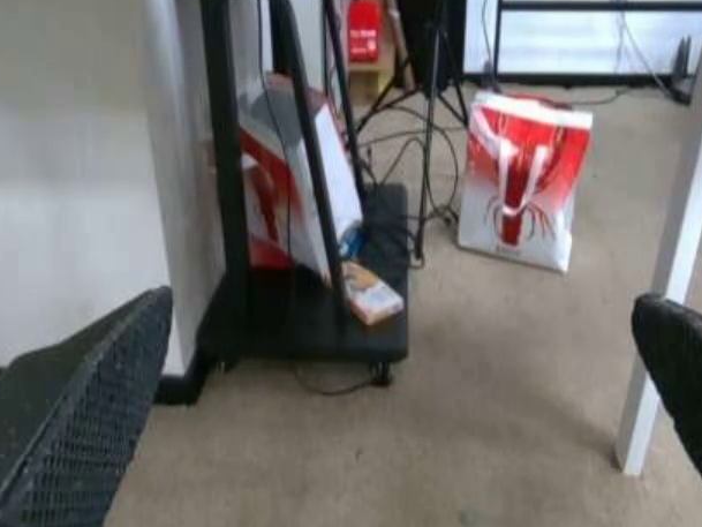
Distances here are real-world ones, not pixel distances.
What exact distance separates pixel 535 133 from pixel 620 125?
125.4 centimetres

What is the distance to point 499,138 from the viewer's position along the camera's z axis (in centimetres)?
142.9

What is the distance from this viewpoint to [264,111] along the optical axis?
1137 mm

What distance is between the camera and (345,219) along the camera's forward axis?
123.3 cm

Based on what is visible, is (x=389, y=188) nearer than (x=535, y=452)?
No

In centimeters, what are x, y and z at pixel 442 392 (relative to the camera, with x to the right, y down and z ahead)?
(18.2, 19.5, 112.1)

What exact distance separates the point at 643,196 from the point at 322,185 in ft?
4.213

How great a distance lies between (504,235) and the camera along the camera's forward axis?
1482mm

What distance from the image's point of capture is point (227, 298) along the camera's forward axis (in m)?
1.233

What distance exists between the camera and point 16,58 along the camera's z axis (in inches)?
34.78

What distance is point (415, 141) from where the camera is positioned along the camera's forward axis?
86.69 inches

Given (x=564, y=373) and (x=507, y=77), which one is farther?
(x=507, y=77)

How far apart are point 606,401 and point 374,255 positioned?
1.816 ft

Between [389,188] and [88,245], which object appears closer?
[88,245]

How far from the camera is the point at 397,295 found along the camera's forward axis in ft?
3.904

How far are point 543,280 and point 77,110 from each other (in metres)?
1.093

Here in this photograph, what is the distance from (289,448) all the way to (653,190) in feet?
4.863

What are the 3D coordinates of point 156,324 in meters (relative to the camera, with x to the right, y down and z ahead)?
(-0.038, 0.009, 0.109)

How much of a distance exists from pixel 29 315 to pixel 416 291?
841 mm

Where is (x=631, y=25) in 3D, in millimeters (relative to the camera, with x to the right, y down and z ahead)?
(1383, -877, 2779)

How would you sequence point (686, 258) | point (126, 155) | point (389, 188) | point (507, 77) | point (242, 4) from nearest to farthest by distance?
1. point (686, 258)
2. point (126, 155)
3. point (242, 4)
4. point (389, 188)
5. point (507, 77)

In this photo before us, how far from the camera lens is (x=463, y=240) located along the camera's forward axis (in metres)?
1.557

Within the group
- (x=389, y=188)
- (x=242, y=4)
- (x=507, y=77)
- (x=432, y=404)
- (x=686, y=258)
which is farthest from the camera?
(x=507, y=77)
